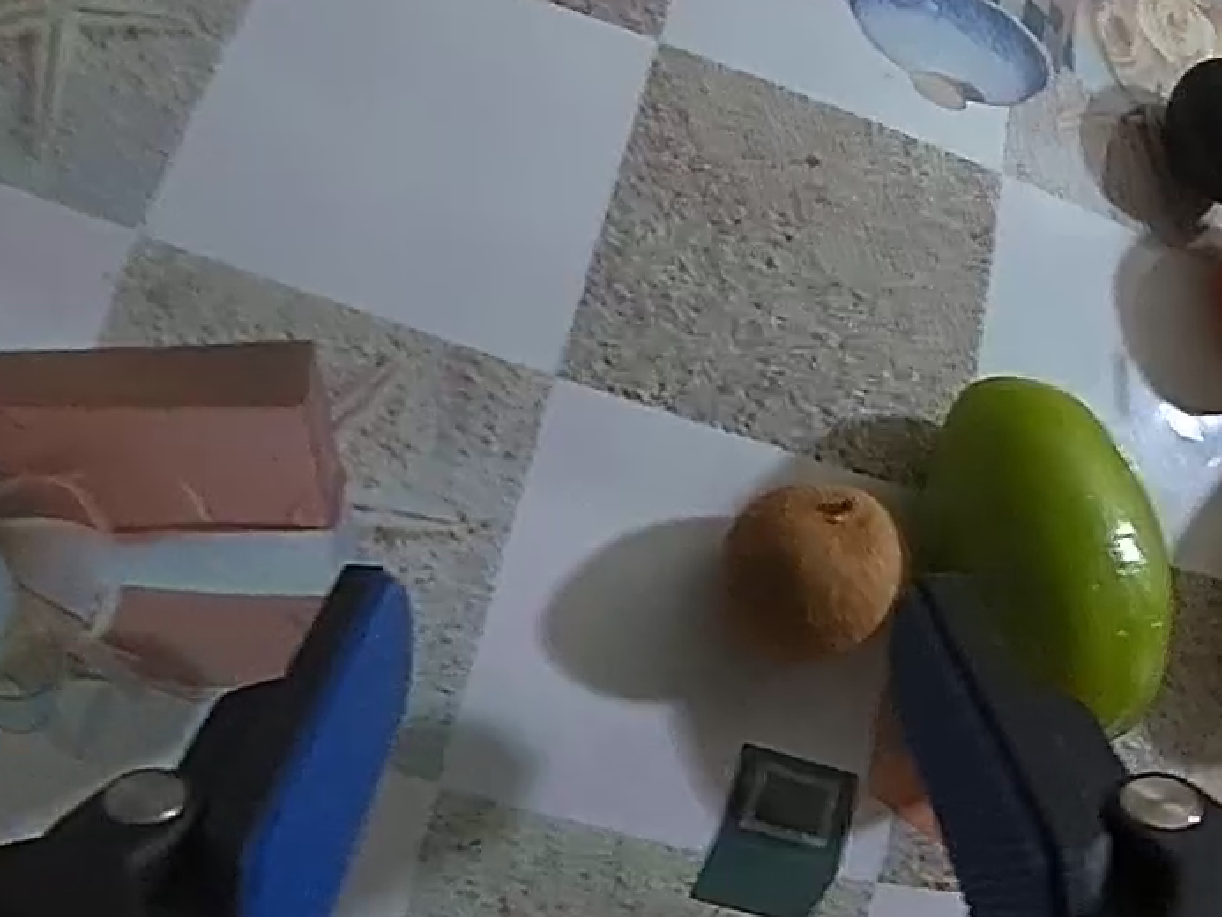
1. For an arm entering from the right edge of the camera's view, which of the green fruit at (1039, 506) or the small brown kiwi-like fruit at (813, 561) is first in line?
The green fruit
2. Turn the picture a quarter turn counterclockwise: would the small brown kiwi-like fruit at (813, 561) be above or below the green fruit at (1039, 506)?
Below
